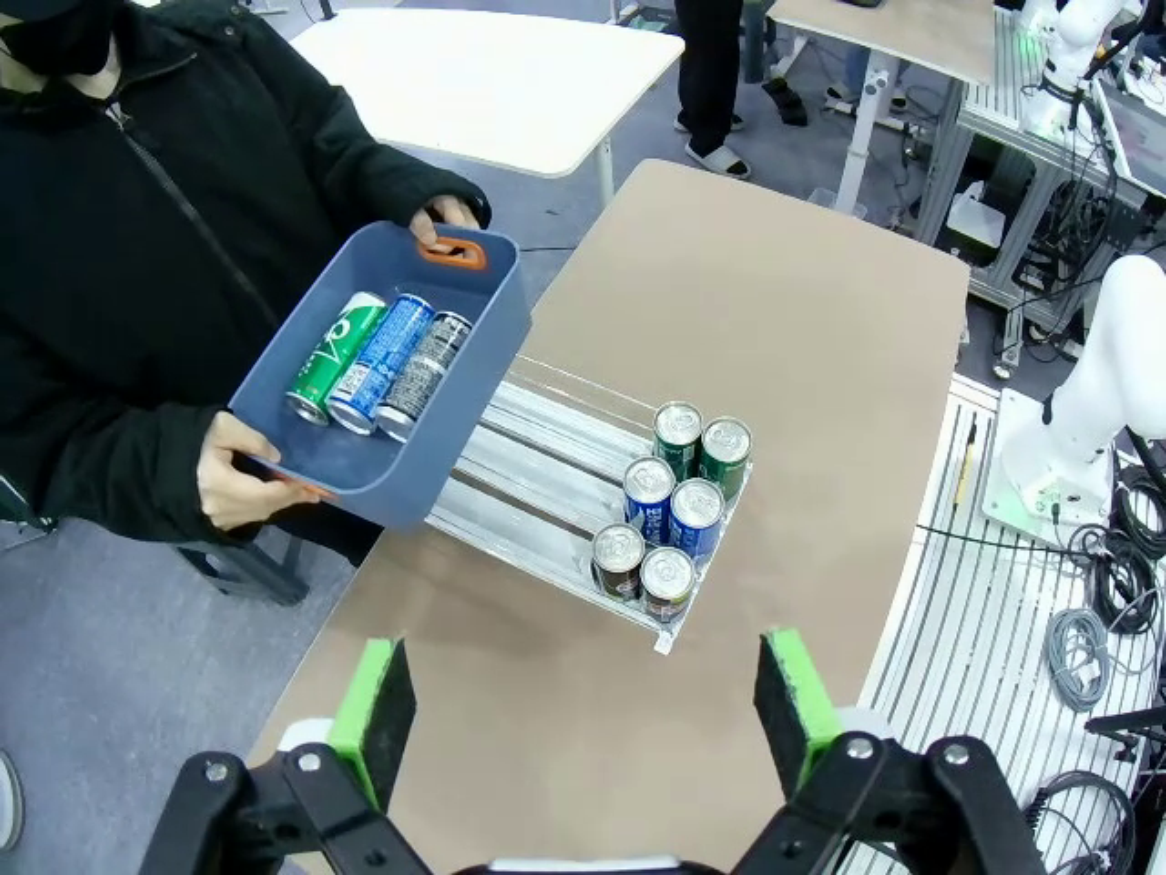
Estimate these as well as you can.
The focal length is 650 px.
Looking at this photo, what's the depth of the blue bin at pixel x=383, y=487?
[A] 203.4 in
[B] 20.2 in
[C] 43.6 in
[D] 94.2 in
[B] 20.2 in
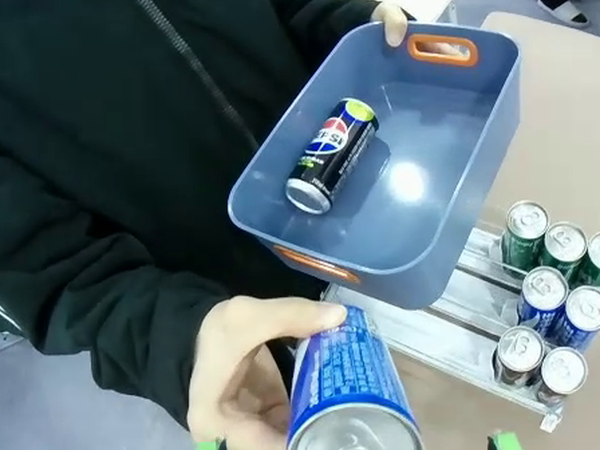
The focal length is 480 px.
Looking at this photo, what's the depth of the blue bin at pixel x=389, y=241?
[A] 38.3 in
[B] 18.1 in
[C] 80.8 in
[B] 18.1 in
